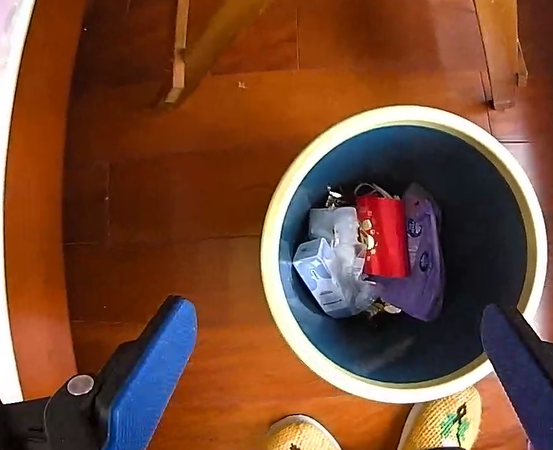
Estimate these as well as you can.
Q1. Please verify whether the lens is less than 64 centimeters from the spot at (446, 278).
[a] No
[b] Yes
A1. b

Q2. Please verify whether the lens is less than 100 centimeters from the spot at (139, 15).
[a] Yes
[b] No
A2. a

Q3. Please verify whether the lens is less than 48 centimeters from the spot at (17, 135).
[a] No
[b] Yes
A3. b

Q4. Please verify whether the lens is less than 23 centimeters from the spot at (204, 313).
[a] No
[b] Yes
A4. a

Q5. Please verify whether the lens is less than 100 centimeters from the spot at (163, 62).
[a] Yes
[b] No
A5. a

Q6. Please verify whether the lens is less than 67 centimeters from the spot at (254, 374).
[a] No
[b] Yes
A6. b

